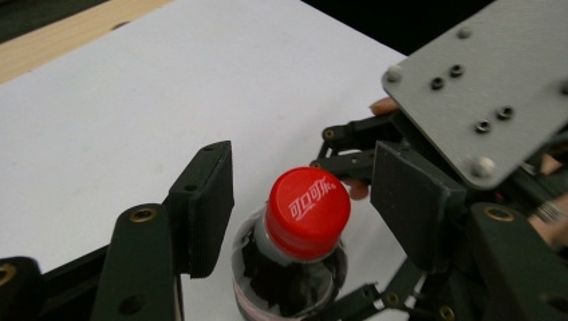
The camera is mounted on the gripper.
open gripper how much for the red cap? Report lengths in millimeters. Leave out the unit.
30
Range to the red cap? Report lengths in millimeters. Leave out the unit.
108
